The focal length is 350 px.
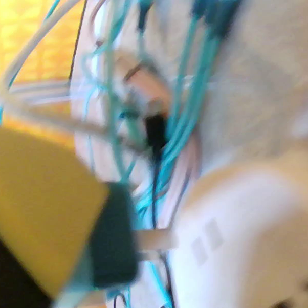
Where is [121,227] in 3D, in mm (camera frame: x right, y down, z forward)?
(-8, 17, 78)

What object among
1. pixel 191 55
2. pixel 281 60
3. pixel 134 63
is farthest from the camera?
pixel 134 63

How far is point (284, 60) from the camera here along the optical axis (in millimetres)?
99

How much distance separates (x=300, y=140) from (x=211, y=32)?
2.32 inches

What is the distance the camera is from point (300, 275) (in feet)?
0.20

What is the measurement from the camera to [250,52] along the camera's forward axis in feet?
0.38

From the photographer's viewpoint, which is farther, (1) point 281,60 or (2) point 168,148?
(2) point 168,148

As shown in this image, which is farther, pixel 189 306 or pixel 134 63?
pixel 134 63

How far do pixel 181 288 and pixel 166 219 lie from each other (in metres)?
0.08

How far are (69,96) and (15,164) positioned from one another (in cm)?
64.4

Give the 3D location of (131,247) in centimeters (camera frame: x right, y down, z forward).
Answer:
(-0.5, 2.1, 7.8)

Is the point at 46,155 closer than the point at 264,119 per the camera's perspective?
Yes

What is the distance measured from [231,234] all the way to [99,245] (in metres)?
0.03

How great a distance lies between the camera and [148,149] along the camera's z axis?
170mm

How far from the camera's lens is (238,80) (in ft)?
0.41

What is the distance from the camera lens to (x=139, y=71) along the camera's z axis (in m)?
0.18

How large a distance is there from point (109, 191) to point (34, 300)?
3.9cm

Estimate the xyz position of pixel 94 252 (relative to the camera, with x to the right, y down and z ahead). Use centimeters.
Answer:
(-1.3, 2.1, 7.2)

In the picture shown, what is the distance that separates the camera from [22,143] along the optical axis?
0.06 metres

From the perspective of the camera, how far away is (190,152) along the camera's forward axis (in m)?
0.16

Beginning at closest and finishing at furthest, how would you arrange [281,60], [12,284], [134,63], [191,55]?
[12,284] → [281,60] → [191,55] → [134,63]

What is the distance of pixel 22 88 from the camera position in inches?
25.51
